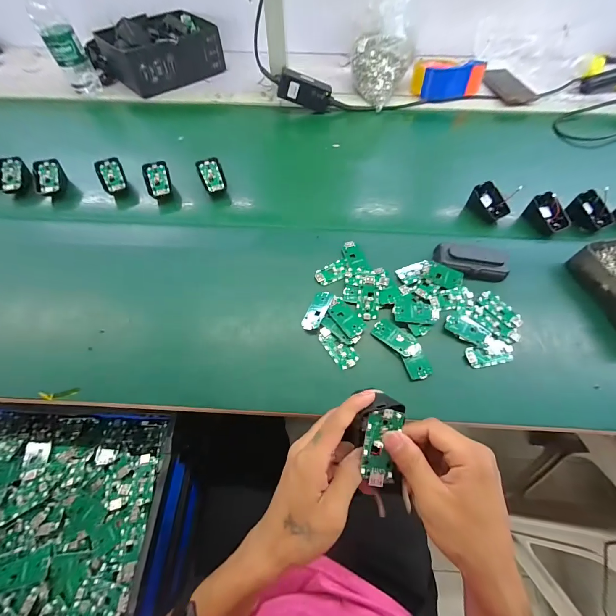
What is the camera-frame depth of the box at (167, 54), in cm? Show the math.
Edge pixels: (107, 67), (218, 30)
True span parallel to the image plane ~ 29.2 cm
Span in the image = sqrt((218 - 107)**2 + (67 - 30)**2) = 117 px
Focal length ~ 300 px
Distance = focal length * true span / span in the image = 300 * 29.2 / 117 = 74.9 cm
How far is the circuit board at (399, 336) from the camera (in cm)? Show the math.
Edge pixels: (375, 322), (419, 353)
True span parallel to the image plane ~ 7.4 cm
Span in the image = sqrt((419 - 375)**2 + (353 - 322)**2) = 54 px
Distance = focal length * true span / span in the image = 300 * 7.4 / 54 = 41.1 cm
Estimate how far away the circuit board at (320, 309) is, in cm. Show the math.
Edge pixels: (329, 292), (304, 330)
True span parallel to the image plane ~ 6.5 cm
Span in the image = sqrt((329 - 304)**2 + (330 - 292)**2) = 45 px
Distance = focal length * true span / span in the image = 300 * 6.5 / 45 = 43.3 cm
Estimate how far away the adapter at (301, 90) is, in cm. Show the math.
Edge pixels: (278, 81), (331, 103)
True span parallel to the image plane ~ 12.6 cm
Span in the image = sqrt((331 - 278)**2 + (103 - 81)**2) = 57 px
Distance = focal length * true span / span in the image = 300 * 12.6 / 57 = 66.3 cm
